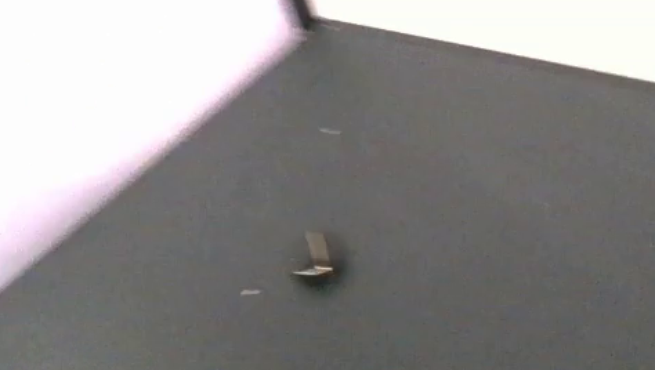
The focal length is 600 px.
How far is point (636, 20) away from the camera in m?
0.566

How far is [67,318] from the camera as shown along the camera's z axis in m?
0.618

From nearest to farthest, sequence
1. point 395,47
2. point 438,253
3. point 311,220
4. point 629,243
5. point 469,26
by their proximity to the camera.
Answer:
point 629,243 < point 438,253 < point 311,220 < point 469,26 < point 395,47

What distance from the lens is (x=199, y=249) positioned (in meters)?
0.627

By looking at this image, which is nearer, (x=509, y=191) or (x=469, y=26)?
(x=509, y=191)

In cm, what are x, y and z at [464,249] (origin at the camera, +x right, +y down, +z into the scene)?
(12.1, 5.6, 51.5)

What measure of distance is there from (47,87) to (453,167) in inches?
18.68

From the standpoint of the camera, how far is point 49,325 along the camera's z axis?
619 millimetres

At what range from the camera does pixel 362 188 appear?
61.3 cm

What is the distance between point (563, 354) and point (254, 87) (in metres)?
0.547

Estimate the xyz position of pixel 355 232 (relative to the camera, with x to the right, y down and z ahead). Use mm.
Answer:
(28, 46, 572)

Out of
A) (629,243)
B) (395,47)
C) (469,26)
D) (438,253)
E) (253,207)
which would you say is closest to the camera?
(629,243)

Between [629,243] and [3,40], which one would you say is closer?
[629,243]

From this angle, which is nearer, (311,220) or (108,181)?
(311,220)

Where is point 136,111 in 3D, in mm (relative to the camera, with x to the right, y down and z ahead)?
(-247, -96, 799)

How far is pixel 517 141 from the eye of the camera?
0.589 m

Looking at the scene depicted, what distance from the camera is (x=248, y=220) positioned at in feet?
2.085

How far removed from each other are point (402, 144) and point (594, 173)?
0.654 feet

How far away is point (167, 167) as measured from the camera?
2.462ft

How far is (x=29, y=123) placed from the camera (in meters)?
0.711

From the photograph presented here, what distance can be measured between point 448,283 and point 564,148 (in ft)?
0.605

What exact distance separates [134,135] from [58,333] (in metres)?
0.294

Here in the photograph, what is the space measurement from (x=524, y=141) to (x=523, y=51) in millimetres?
157
